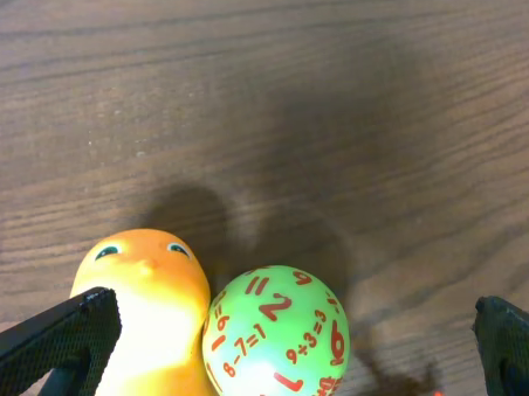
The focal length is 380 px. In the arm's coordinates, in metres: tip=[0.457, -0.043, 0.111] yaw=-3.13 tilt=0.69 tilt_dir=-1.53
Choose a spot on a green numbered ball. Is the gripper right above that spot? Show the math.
Green numbered ball: pixel (275, 344)
Going straight down, the gripper lands at: (297, 309)
Gap right in the image ~ -0.008 m
Gap up in the image ~ -0.012 m
Image right, in the arm's axes = (cos(yaw), sin(yaw)) = (cos(-3.13), sin(-3.13)) = (-1.000, -0.012)
Image up, in the arm's axes = (-sin(yaw), cos(yaw)) = (0.012, -1.000)
Move = gap right * image right + gap up * image up = -0.008 * (-1.000, -0.012) + (-0.012) * (0.012, -1.000) = (0.008, 0.012) m
Goal = tip + move = (0.457, -0.043) + (0.008, 0.012) = (0.465, -0.031) m
Length of the move = sqrt(0.008**2 + 0.012**2) = 0.014 m
Lined up (within 0.02 m)? 0.014 < 0.02, so yes
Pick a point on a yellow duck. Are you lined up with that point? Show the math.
Yellow duck: pixel (142, 263)
Going straight down, the gripper lands at: (297, 309)
Gap right in the image ~ -0.064 m
Gap up in the image ~ 0.018 m
Image right, in the arm's axes = (cos(yaw), sin(yaw)) = (cos(-3.13), sin(-3.13)) = (-1.000, -0.012)
Image up, in the arm's axes = (-sin(yaw), cos(yaw)) = (0.012, -1.000)
Move = gap right * image right + gap up * image up = -0.064 * (-1.000, -0.012) + 0.018 * (0.012, -1.000) = (0.064, -0.017) m
Goal = tip + move = (0.457, -0.043) + (0.064, -0.017) = (0.521, -0.060) m
Length of the move = sqrt(0.064**2 + (-0.017)**2) = 0.066 m
Lined up (within 0.02 m)? 0.066 >= 0.02, so no
